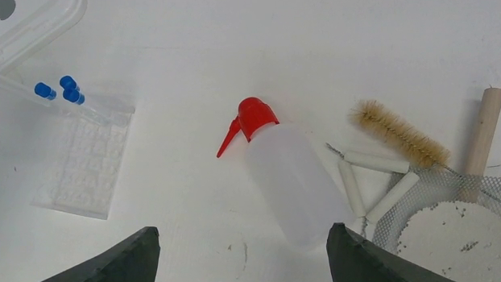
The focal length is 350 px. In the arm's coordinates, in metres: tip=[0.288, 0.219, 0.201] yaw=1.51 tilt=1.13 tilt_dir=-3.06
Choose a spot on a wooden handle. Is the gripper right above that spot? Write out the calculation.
Wooden handle: at (483, 131)
Going straight down, the gripper lands at: (302, 254)
Offset right in the picture: about 0.152 m
Offset up in the picture: about 0.091 m
Picture right, in the arm's axes = (cos(yaw), sin(yaw)) = (cos(1.51), sin(1.51)) = (0.061, 0.998)
Picture up, in the arm's axes = (-sin(yaw), cos(yaw)) = (-0.998, 0.061)
Move = offset right * picture right + offset up * picture up = 0.152 * (0.061, 0.998) + 0.091 * (-0.998, 0.061) = (-0.082, 0.157) m
Goal = tip + move = (0.288, 0.219) + (-0.082, 0.157) = (0.206, 0.376) m
Distance to move = sqrt((-0.082)^2 + 0.157^2) = 0.177 m
Lined up (within 0.02 m)? 0.177 >= 0.02, so no
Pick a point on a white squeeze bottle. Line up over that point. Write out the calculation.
White squeeze bottle: at (291, 178)
Going straight down, the gripper lands at: (302, 254)
Offset right in the picture: about 0.000 m
Offset up in the picture: about 0.059 m
Picture right, in the arm's axes = (cos(yaw), sin(yaw)) = (cos(1.51), sin(1.51)) = (0.061, 0.998)
Picture up, in the arm's axes = (-sin(yaw), cos(yaw)) = (-0.998, 0.061)
Move = offset right * picture right + offset up * picture up = 0.000 * (0.061, 0.998) + 0.059 * (-0.998, 0.061) = (-0.059, 0.004) m
Goal = tip + move = (0.288, 0.219) + (-0.059, 0.004) = (0.229, 0.223) m
Distance to move = sqrt((-0.059)^2 + 0.004^2) = 0.059 m
Lined up already (within 0.02 m)? 0.059 >= 0.02, so no
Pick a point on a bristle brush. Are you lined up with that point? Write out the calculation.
Bristle brush: at (398, 134)
Going straight down, the gripper lands at: (302, 254)
Offset right in the picture: about 0.090 m
Offset up in the picture: about 0.101 m
Picture right, in the arm's axes = (cos(yaw), sin(yaw)) = (cos(1.51), sin(1.51)) = (0.061, 0.998)
Picture up, in the arm's axes = (-sin(yaw), cos(yaw)) = (-0.998, 0.061)
Move = offset right * picture right + offset up * picture up = 0.090 * (0.061, 0.998) + 0.101 * (-0.998, 0.061) = (-0.095, 0.096) m
Goal = tip + move = (0.288, 0.219) + (-0.095, 0.096) = (0.193, 0.315) m
Distance to move = sqrt((-0.095)^2 + 0.096^2) = 0.135 m
Lined up (within 0.02 m)? 0.135 >= 0.02, so no
